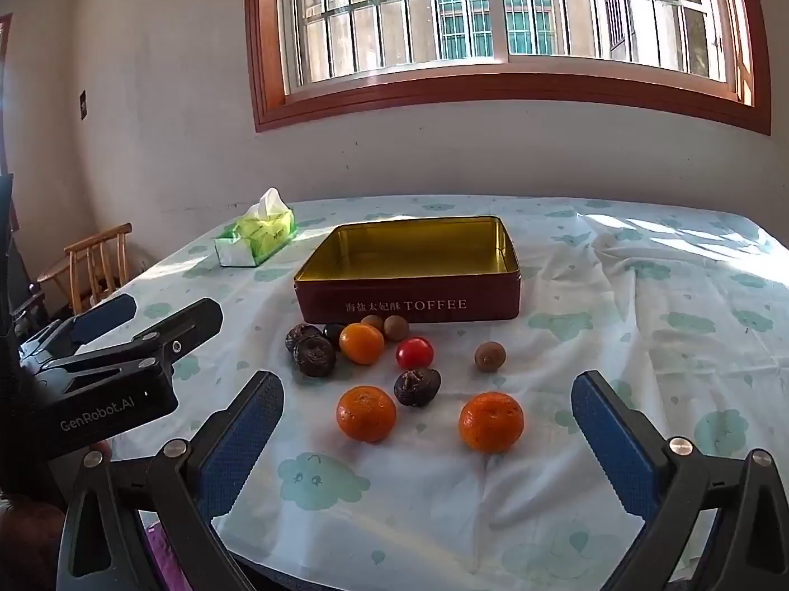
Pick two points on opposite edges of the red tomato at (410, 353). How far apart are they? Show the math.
Real size ≈ 3.1 cm
Endpoints: (396, 357), (433, 349)
Size in the image = √((433 - 396)² + (357 - 349)²) = 38 px
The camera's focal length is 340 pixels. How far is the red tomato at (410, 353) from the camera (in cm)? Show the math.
Distance = focal length · real size / size in the image = 340 · 3.1 / 38 = 27.7 cm
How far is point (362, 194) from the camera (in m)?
0.965
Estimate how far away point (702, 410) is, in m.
0.192
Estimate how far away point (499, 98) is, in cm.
73.2
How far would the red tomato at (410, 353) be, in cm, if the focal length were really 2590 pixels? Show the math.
Distance = focal length · real size / size in the image = 2590 · 3.1 / 38 = 211.3 cm
